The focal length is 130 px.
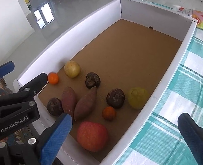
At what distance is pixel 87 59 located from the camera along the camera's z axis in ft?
1.27

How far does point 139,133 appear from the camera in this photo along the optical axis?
0.25m

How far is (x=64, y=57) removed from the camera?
376 mm

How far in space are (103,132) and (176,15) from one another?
15.13 inches

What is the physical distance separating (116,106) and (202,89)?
24.2cm

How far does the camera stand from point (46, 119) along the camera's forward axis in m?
0.24

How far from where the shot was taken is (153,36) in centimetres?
38.4

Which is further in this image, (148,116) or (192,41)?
(192,41)

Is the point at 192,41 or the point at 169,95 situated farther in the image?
the point at 192,41

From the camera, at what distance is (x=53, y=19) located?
1851 mm

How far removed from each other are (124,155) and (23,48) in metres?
1.97

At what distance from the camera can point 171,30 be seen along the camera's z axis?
351mm

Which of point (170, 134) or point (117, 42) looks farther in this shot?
point (117, 42)

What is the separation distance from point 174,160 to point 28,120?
28.0 cm

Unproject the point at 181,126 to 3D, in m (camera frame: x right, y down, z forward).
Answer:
(0.065, 0.038, 0.084)

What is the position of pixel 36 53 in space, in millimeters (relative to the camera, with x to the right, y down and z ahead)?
(-868, -358, 1453)

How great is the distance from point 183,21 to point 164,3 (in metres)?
1.71

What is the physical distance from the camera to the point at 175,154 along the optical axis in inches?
8.11

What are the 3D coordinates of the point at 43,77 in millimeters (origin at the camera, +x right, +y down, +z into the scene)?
(-79, -6, 155)

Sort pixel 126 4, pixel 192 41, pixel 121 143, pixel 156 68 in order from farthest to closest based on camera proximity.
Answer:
pixel 126 4
pixel 192 41
pixel 156 68
pixel 121 143

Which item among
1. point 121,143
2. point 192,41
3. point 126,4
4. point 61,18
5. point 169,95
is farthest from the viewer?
point 61,18

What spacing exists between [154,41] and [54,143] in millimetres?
403

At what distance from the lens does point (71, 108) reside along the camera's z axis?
287 millimetres
